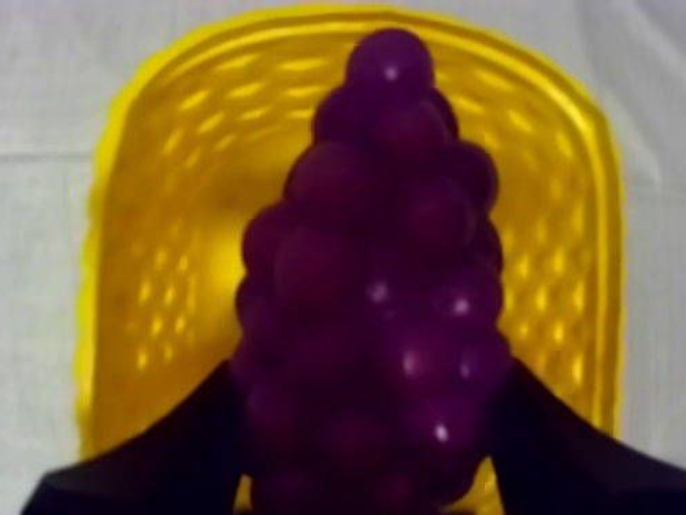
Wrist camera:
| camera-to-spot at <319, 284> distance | 0.097 meters |
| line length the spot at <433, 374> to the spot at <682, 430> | 0.267 meters |
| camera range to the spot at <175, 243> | 0.215 meters |
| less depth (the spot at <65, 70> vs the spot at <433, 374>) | the spot at <433, 374> |
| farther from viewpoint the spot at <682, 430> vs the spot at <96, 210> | the spot at <682, 430> |
